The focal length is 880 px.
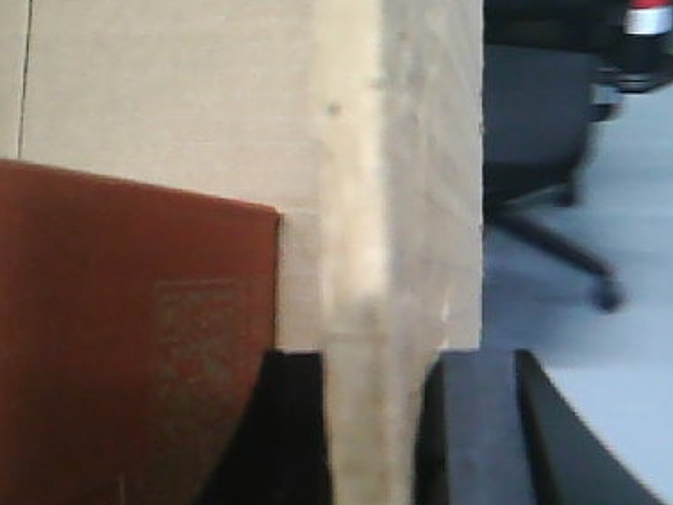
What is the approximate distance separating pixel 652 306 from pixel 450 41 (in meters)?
1.226

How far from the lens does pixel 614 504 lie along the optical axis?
0.254 feet

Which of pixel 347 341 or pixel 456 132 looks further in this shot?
pixel 456 132

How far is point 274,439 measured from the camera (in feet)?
0.318

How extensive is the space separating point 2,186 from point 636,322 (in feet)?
3.981

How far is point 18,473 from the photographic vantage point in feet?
0.609

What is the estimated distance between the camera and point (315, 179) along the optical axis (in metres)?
0.284

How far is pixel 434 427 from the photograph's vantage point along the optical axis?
93 millimetres

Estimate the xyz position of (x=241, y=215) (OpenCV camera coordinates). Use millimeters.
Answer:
(-27, -11, 260)

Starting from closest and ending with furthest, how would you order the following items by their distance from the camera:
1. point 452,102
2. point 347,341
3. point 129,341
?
1. point 347,341
2. point 452,102
3. point 129,341

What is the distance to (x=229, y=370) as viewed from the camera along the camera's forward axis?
26.8 cm

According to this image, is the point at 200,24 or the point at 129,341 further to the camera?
the point at 200,24

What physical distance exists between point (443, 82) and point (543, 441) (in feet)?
0.218

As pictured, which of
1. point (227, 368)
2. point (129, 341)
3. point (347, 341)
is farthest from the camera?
point (227, 368)

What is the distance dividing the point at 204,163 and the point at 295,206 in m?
0.035

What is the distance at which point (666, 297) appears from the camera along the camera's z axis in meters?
1.291

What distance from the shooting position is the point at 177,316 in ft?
0.780

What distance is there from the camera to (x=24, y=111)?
1.026ft

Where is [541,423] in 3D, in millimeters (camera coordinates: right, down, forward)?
(21, 17, 90)

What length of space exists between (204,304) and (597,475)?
178 millimetres

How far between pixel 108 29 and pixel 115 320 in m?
0.133

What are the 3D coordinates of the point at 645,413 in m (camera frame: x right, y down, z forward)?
(0.411, 0.214, 1.182)

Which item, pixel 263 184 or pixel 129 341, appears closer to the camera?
pixel 129 341
